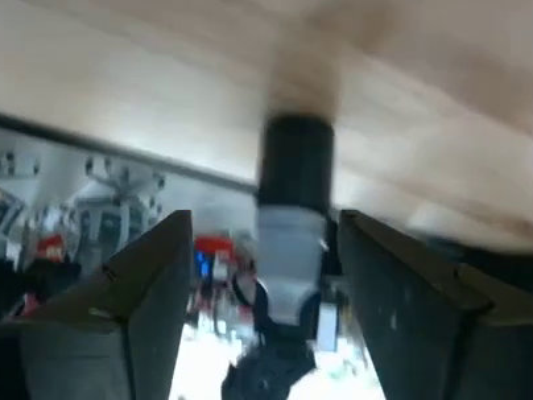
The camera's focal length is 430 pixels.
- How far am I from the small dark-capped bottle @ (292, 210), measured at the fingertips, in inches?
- 0.4in
